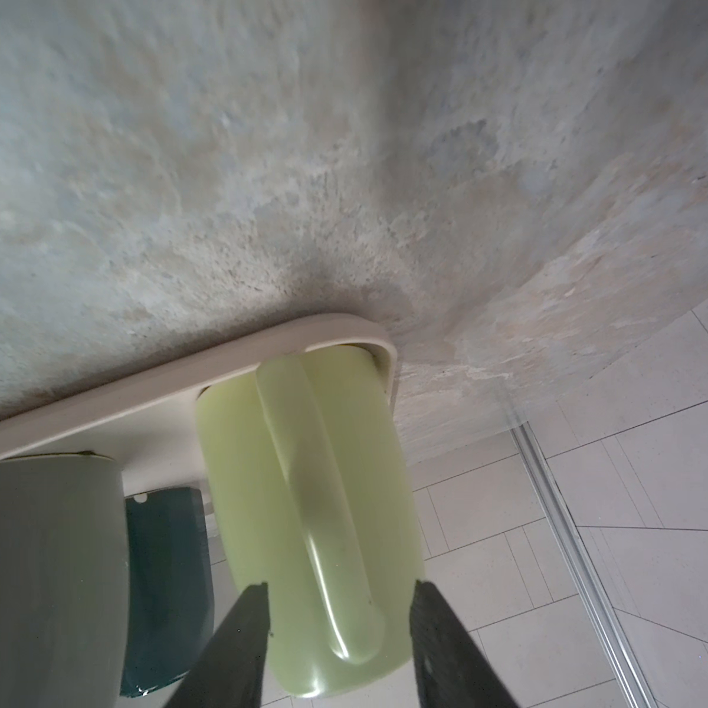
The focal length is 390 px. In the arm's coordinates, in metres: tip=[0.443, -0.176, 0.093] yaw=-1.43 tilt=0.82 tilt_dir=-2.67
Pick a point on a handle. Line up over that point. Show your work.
Handle: at (295, 421)
Where the gripper would land: (302, 485)
Error right in the image ≈ 0.003 m
Error up in the image ≈ 0.004 m
Image right, in the arm's axes = (cos(yaw), sin(yaw)) = (cos(-1.43), sin(-1.43)) = (0.140, -0.990)
Image up, in the arm's axes = (-sin(yaw), cos(yaw)) = (0.990, 0.140)
Move = error right * image right + error up * image up = 0.003 * (0.140, -0.990) + 0.004 * (0.990, 0.140) = (0.004, -0.002) m
Goal = tip + move = (0.443, -0.176) + (0.004, -0.002) = (0.447, -0.178) m
Length of the move = sqrt(0.004^2 + (-0.002)^2) = 0.004 m
Lined up already (within 0.02 m)? 0.004 < 0.02, so yes
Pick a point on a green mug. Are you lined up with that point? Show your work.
Green mug: at (307, 470)
Where the gripper would land: (302, 485)
Error right in the image ≈ 0.002 m
Error up in the image ≈ 0.001 m
Image right, in the arm's axes = (cos(yaw), sin(yaw)) = (cos(-1.43), sin(-1.43)) = (0.140, -0.990)
Image up, in the arm's axes = (-sin(yaw), cos(yaw)) = (0.990, 0.140)
Move = error right * image right + error up * image up = 0.002 * (0.140, -0.990) + 0.001 * (0.990, 0.140) = (0.001, -0.002) m
Goal = tip + move = (0.443, -0.176) + (0.001, -0.002) = (0.444, -0.178) m
Length of the move = sqrt(0.001^2 + (-0.002)^2) = 0.002 m
Lined up (within 0.02 m)? 0.002 < 0.02, so yes
